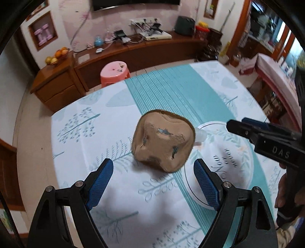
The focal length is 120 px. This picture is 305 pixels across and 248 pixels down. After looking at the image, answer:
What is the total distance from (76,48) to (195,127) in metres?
1.54

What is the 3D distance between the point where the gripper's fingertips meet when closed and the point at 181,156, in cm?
6.4

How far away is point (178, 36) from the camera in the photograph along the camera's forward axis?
1.17 metres

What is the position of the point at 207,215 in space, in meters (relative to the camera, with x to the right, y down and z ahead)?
(0.109, 0.170, 0.164)

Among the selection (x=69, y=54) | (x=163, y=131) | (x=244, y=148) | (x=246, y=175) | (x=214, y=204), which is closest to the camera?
(x=214, y=204)

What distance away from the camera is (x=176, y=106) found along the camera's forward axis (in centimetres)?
26.8

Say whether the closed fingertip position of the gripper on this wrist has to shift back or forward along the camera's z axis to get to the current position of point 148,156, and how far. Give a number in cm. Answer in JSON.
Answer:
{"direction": "forward", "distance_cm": 3.3}

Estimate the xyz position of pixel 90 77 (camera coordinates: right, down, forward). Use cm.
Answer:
(-64.8, -54.5, 101.9)

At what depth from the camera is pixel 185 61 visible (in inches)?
56.28

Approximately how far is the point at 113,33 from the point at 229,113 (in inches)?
53.32

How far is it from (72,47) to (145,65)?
0.95m

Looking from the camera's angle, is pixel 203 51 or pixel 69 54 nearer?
pixel 69 54

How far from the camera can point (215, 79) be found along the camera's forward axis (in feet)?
1.06

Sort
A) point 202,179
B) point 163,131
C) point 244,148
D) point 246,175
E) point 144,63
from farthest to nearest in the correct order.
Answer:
point 144,63
point 244,148
point 246,175
point 163,131
point 202,179

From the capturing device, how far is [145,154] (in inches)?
6.49

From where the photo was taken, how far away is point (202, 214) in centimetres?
16.6

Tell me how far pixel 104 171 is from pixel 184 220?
0.18m

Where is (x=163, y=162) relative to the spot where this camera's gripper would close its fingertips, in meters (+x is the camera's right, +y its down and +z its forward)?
(0.016, 0.012, 0.029)

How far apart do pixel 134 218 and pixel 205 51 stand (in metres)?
1.76

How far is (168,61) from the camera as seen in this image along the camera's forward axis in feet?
4.38

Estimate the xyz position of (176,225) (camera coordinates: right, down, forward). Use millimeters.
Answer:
(47, 178, 158)

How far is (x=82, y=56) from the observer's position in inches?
36.39

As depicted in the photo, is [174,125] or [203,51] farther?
[203,51]

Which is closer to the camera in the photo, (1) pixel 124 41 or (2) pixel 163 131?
(2) pixel 163 131

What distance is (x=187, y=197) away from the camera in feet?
0.60

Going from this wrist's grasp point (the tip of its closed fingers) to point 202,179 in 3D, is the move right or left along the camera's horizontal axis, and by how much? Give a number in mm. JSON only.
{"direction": "right", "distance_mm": 46}

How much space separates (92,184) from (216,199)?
0.09m
